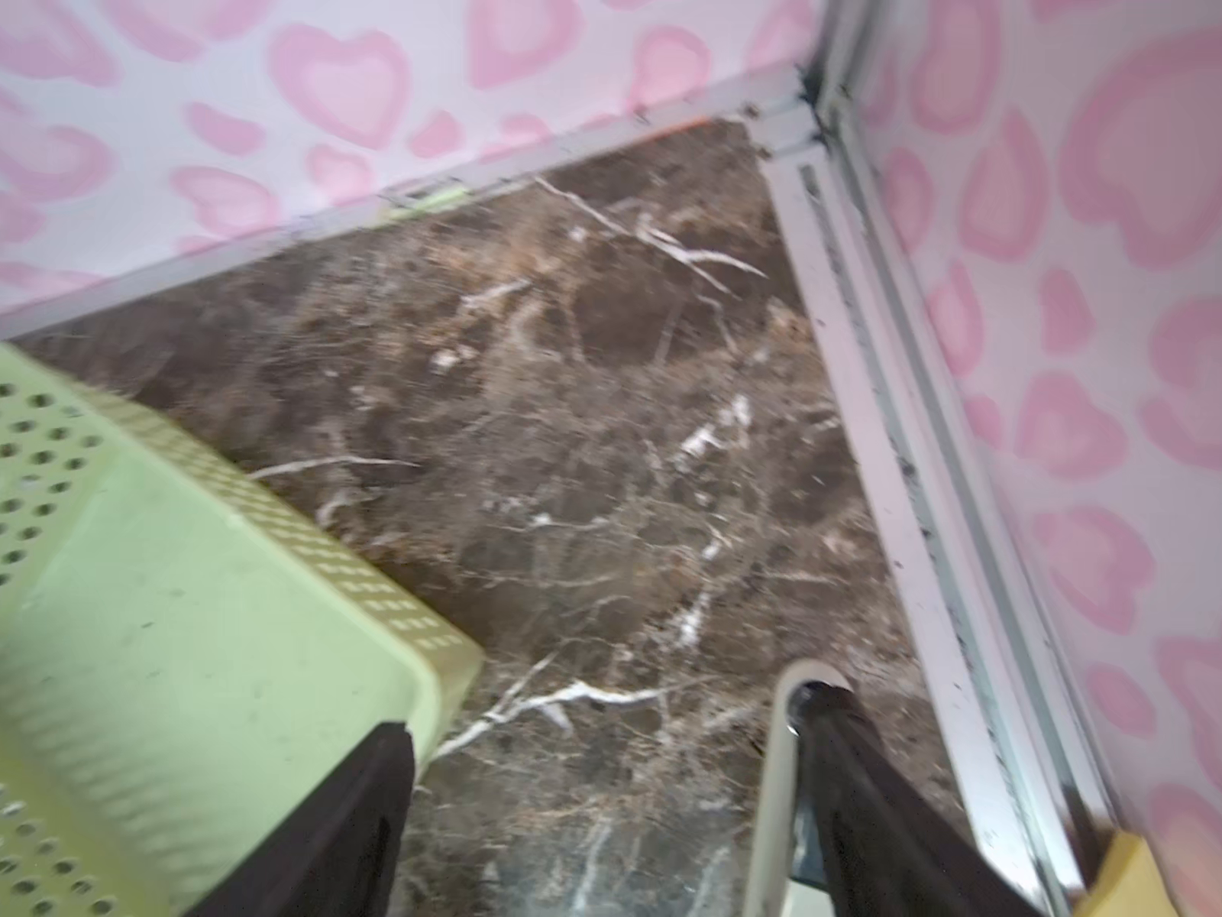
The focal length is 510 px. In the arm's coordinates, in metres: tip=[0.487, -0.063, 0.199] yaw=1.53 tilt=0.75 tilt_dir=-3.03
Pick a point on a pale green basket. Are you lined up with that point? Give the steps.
Pale green basket: pixel (143, 654)
Going straight down, the gripper lands at: (651, 665)
Offset right in the image ≈ -0.297 m
Offset up in the image ≈ -0.001 m
Image right, in the arm's axes = (cos(yaw), sin(yaw)) = (cos(1.53), sin(1.53)) = (0.041, 0.999)
Image up, in the arm's axes = (-sin(yaw), cos(yaw)) = (-0.999, 0.041)
Move = offset right × image right + offset up × image up = -0.297 × (0.041, 0.999) + (-0.001) × (-0.999, 0.041) = (-0.011, -0.297) m
Goal = tip + move = (0.487, -0.063) + (-0.011, -0.297) = (0.476, -0.360) m
Length of the move = √((-0.011)² + (-0.297)²) = 0.297 m
Lined up (within 0.02 m)? 0.297 ≥ 0.02, so no
